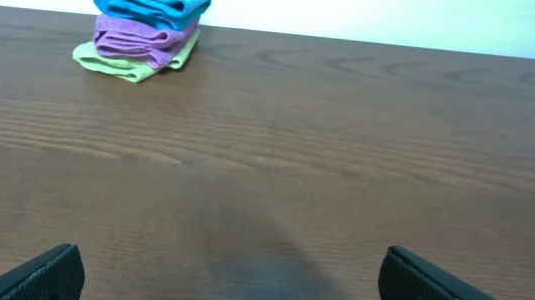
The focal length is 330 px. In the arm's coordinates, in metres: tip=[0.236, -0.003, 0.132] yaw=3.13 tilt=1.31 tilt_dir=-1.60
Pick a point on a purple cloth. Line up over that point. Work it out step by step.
Purple cloth: at (124, 38)
Spot straight below the gripper: below the picture
Offset right in the picture ≈ -0.126 m
Offset up in the picture ≈ 0.349 m
Picture right, in the arm's axes = (cos(yaw), sin(yaw)) = (cos(3.13), sin(3.13)) = (-1.000, 0.012)
Picture up, in the arm's axes = (-sin(yaw), cos(yaw)) = (-0.012, -1.000)
Move = offset right × picture right + offset up × picture up = -0.126 × (-1.000, 0.012) + 0.349 × (-0.012, -1.000) = (0.122, -0.351) m
Target = tip + move = (0.236, -0.003) + (0.122, -0.351) = (0.358, -0.354) m
Distance to move = √(0.122² + (-0.351)²) = 0.372 m
Lined up already (within 0.02 m)? 0.372 ≥ 0.02, so no
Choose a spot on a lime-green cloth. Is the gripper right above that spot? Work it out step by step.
Lime-green cloth: at (127, 68)
Spot straight below the gripper: below the picture
Offset right in the picture ≈ -0.122 m
Offset up in the picture ≈ 0.334 m
Picture right, in the arm's axes = (cos(yaw), sin(yaw)) = (cos(3.13), sin(3.13)) = (-1.000, 0.012)
Picture up, in the arm's axes = (-sin(yaw), cos(yaw)) = (-0.012, -1.000)
Move = offset right × picture right + offset up × picture up = -0.122 × (-1.000, 0.012) + 0.334 × (-0.012, -1.000) = (0.118, -0.335) m
Target = tip + move = (0.236, -0.003) + (0.118, -0.335) = (0.354, -0.338) m
Distance to move = √(0.118² + (-0.335)²) = 0.355 m
Lined up (within 0.02 m)? 0.355 ≥ 0.02, so no
